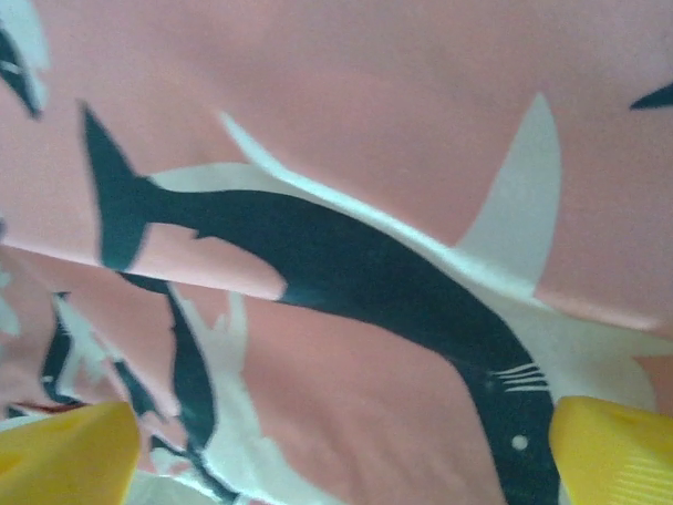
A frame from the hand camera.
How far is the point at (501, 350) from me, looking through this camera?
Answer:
11.0 centimetres
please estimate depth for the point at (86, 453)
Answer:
7.6 centimetres
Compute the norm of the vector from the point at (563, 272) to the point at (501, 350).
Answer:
2.6 centimetres
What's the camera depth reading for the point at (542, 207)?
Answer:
9.5 centimetres
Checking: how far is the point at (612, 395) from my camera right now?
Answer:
10.1 centimetres
